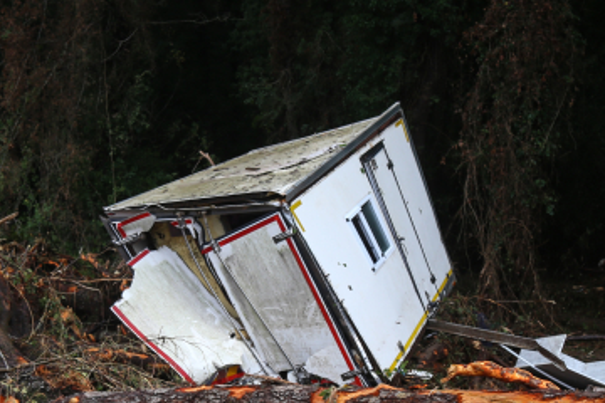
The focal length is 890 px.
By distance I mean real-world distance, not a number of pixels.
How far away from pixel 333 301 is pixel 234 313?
3.33 feet

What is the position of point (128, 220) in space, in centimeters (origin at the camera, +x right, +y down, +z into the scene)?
(-162, 18, 815)

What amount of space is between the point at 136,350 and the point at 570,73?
22.4ft

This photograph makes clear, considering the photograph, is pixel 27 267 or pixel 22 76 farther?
pixel 22 76

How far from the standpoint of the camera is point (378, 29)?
14.2 metres

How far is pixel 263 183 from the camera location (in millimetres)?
7563

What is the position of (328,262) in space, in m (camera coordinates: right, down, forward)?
(0.21, 0.51, 7.42)

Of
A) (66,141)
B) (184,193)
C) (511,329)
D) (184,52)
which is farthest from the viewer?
(184,52)

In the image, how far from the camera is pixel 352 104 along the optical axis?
14.5 m

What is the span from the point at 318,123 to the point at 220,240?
319 inches

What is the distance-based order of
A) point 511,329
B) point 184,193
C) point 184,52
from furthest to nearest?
1. point 184,52
2. point 511,329
3. point 184,193

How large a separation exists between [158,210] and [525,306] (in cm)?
528

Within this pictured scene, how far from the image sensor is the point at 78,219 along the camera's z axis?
557 inches

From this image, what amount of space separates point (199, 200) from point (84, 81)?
7.59m

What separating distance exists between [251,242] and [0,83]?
30.0 feet

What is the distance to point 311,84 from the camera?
1507 cm

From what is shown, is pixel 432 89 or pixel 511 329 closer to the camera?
pixel 511 329

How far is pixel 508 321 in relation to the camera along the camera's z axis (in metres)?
11.0

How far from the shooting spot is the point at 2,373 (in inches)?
237

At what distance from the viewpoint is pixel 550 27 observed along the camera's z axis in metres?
11.4

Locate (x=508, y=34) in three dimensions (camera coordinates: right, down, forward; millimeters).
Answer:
(2547, -2085, 11509)

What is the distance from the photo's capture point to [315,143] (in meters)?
9.77

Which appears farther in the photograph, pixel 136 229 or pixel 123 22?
pixel 123 22
